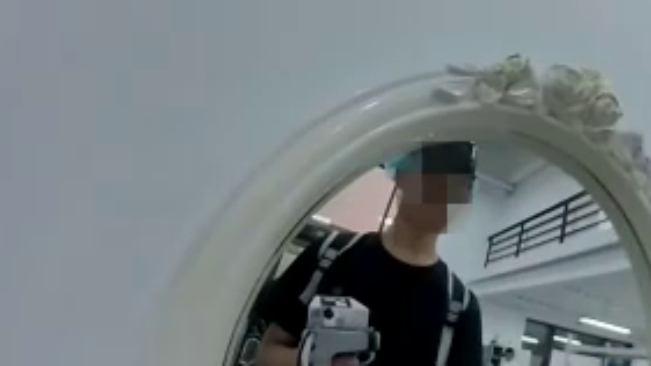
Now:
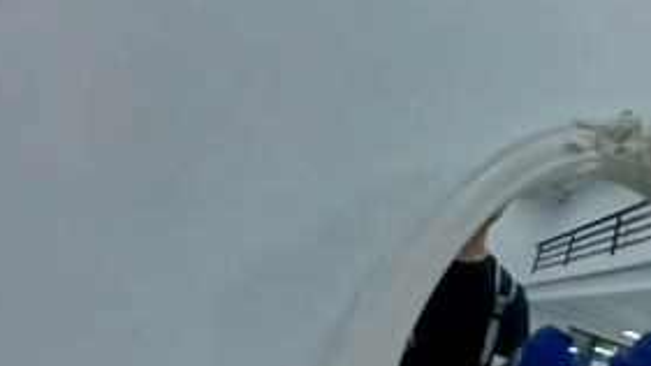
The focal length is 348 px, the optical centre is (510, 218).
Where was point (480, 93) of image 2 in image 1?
[338, 43]
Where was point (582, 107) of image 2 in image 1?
[467, 58]
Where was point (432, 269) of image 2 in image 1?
[252, 246]
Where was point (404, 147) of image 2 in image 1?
[239, 106]
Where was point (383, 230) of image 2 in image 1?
[208, 204]
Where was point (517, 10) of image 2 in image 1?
out of view
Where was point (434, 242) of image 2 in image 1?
[255, 211]
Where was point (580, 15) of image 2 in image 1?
out of view
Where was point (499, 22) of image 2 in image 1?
out of view
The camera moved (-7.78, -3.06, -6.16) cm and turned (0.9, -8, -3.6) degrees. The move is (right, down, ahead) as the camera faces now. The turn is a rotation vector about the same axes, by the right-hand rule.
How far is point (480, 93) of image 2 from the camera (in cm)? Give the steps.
Same point in image 1: (338, 43)
Lens distortion: too large to triangulate
Depth ~ 37.7 cm
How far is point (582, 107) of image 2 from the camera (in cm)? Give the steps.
Same point in image 1: (467, 58)
Lens distortion: too large to triangulate
Depth ~ 43.3 cm
